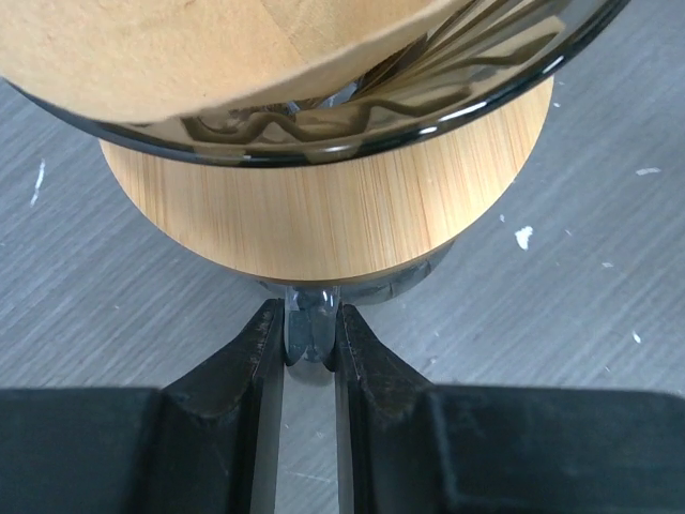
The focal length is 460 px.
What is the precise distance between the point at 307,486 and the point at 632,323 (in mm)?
157

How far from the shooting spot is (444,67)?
7.8 cm

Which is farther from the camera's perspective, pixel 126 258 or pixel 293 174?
pixel 126 258

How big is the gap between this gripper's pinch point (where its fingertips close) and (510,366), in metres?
0.106

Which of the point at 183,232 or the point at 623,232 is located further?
the point at 623,232

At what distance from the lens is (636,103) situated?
0.748 ft

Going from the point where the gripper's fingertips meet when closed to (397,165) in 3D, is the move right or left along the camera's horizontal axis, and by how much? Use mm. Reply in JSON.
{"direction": "right", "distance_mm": 25}

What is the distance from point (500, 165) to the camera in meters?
0.109

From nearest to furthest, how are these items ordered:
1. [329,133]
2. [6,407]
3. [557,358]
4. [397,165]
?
[6,407]
[329,133]
[397,165]
[557,358]

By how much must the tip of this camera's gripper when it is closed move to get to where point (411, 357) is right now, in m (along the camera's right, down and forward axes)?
(0.043, 0.025, 0.058)

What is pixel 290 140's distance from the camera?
0.242 ft

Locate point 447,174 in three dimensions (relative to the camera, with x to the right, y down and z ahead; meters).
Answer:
(0.024, -0.019, 0.109)

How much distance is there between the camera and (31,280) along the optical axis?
0.217 metres

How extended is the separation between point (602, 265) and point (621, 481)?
0.676ft

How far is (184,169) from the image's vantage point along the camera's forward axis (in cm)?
11.1

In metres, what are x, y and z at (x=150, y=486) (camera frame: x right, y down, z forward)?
(-0.013, 0.015, 0.029)

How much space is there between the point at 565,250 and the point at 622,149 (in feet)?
0.186

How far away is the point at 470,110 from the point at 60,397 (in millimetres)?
64

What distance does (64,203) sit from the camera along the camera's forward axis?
0.738 ft

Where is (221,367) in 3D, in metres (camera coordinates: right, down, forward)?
(-0.024, 0.022, 0.089)

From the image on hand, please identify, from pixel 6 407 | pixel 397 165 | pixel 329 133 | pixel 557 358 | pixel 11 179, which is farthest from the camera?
pixel 11 179

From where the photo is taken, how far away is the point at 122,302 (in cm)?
21.4

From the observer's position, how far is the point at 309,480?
7.77 inches

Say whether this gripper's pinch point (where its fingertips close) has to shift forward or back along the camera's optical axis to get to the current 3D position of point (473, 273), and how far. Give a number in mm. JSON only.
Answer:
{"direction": "forward", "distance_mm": 65}

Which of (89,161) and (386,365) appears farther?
(89,161)

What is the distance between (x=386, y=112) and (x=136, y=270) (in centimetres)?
18.1
